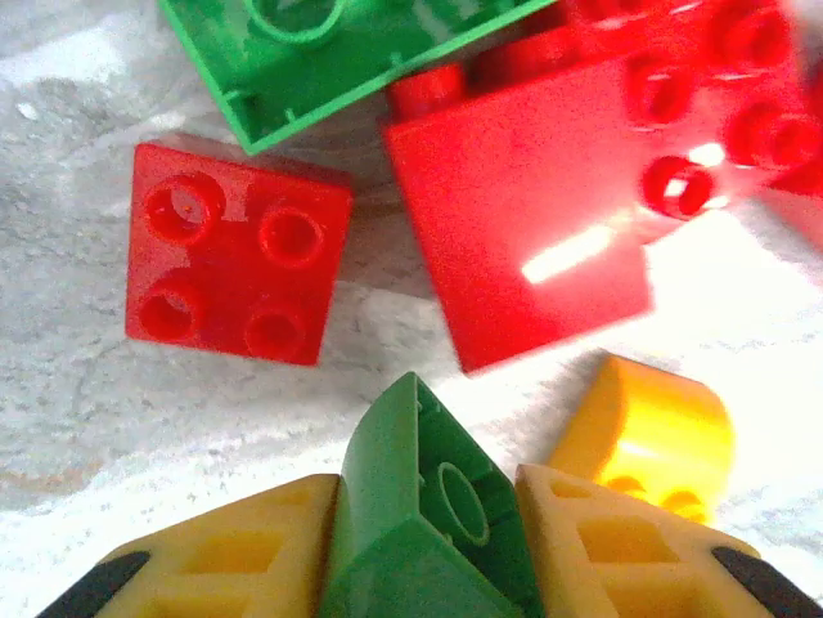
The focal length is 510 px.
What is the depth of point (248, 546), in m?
0.072
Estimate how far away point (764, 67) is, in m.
0.076
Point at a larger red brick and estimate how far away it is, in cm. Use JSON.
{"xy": [516, 219], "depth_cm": 6.9}
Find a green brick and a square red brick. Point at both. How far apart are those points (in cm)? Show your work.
Green brick: pixel (409, 547), depth ≈ 5.8 cm
Square red brick: pixel (238, 252), depth ≈ 7.7 cm
Offset across the image ≈ 4.5 cm
Depth offset = 7.7 - 5.8 = 1.9 cm
Straight-line distance = √(offset across the image² + depth offset²) = √(4.5² + 1.9²) = 4.9 cm
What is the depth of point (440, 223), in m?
0.068
